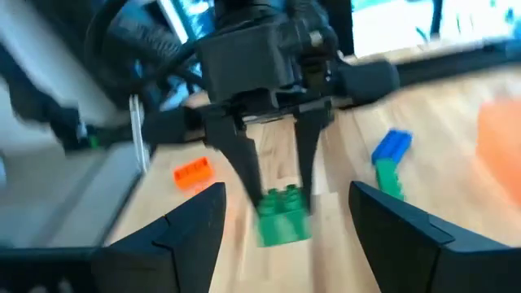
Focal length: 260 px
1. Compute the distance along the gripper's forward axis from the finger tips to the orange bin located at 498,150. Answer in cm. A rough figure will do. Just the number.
18
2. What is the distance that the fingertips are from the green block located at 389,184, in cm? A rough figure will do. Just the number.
25
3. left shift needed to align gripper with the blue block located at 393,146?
no
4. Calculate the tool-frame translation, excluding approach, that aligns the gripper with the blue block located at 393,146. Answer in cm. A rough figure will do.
17 right and 7 down
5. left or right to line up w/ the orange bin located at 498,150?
right
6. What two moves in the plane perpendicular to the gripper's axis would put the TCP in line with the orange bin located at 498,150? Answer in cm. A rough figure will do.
25 right and 5 down
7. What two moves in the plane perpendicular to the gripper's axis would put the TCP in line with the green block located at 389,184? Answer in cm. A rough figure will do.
14 right and 10 down
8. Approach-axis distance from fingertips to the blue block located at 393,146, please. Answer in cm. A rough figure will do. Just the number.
25
